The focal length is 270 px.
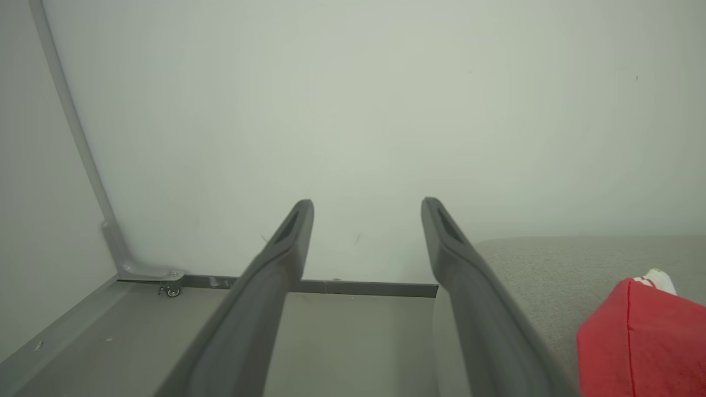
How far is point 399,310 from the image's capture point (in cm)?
82.6

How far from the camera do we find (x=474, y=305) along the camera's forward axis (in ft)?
0.228

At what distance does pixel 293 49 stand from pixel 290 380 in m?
0.767

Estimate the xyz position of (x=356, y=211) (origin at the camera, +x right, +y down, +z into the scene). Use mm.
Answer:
(7, -21, 765)

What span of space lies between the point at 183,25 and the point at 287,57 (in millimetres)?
253

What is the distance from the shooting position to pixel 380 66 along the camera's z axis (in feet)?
1.962

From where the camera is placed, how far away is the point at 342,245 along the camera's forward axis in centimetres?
82.0

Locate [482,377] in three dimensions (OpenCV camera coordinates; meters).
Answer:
(0.029, 0.036, 0.060)

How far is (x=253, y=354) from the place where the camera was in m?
0.065

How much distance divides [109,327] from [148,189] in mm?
424

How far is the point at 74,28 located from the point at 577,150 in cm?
127.1

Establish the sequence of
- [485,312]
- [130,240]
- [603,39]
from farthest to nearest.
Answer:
[130,240], [603,39], [485,312]

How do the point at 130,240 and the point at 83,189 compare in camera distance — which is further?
the point at 130,240

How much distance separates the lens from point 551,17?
517 millimetres

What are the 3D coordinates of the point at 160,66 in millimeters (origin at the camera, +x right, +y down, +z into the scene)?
(-477, -376, 655)

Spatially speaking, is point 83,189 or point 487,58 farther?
point 83,189

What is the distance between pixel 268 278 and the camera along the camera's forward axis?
0.077 metres

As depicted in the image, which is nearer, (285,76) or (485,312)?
(485,312)

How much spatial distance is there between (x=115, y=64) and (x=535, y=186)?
111.4 centimetres

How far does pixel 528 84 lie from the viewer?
57.9 cm

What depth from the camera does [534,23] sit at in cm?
52.6

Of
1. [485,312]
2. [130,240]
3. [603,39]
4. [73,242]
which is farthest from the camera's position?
[130,240]

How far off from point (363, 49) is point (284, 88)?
20.4 centimetres
